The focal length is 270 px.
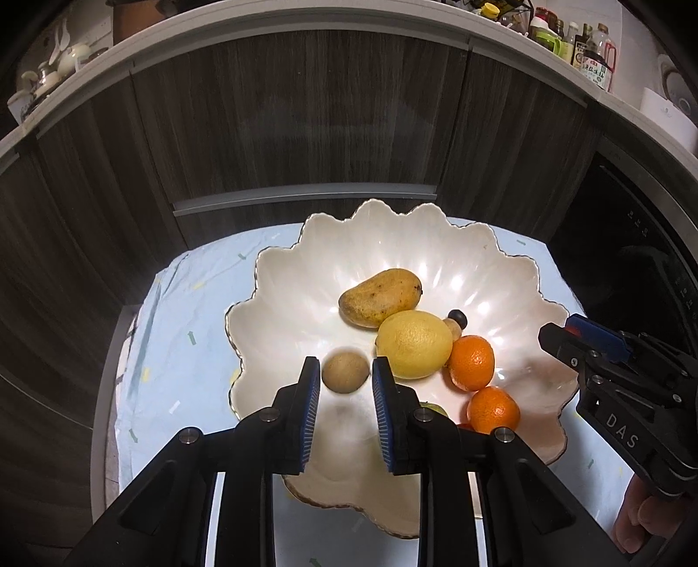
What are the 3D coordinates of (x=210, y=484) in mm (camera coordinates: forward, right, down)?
(57, -40, 55)

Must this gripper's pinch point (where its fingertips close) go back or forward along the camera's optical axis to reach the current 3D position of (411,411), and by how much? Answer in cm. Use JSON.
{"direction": "back", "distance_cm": 5.1}

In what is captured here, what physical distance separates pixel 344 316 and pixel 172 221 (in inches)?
19.57

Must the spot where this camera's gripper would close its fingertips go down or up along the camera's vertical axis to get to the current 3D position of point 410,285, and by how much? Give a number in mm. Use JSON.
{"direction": "up", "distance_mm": 45}

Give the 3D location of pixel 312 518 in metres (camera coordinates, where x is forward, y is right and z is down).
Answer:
(0.147, -0.025, 0.164)

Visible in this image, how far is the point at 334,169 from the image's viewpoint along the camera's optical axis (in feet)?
1.542

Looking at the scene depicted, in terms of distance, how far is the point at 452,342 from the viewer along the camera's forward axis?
0.642 feet

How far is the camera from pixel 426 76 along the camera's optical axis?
0.323m

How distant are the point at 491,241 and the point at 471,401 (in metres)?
0.162

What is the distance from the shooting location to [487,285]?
25.0 cm

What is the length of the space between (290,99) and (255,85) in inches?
2.57

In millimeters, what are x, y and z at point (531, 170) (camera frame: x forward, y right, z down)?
(471, 440, -299)

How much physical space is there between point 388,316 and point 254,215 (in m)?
0.421

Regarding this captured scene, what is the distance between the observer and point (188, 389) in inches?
7.77

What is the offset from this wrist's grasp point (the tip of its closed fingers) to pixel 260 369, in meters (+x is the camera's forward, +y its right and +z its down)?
(0.046, -0.060, 0.016)

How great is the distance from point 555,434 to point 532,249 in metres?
0.280

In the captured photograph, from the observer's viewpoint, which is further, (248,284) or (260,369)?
(248,284)

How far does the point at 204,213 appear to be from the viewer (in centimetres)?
49.6

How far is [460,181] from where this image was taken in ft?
1.659

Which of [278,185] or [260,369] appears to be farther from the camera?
[278,185]

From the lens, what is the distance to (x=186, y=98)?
298mm

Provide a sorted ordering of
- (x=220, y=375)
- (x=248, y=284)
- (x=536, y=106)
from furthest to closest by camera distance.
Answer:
(x=536, y=106)
(x=248, y=284)
(x=220, y=375)

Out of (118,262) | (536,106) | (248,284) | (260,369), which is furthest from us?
(118,262)

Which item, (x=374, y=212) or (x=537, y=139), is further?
(x=537, y=139)

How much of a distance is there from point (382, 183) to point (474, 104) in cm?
25.5

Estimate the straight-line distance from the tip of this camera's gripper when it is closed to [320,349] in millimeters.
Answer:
101

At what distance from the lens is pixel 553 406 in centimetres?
15.3
